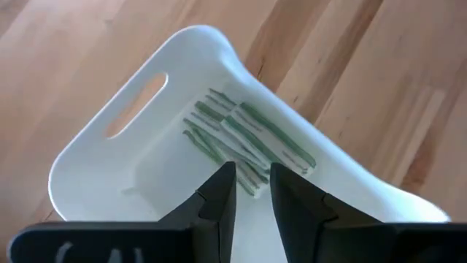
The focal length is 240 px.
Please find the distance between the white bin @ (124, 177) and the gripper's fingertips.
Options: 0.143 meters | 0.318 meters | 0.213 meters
0.143 meters
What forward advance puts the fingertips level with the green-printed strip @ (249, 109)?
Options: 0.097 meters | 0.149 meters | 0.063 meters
0.097 meters
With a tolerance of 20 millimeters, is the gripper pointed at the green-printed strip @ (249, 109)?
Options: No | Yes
Yes
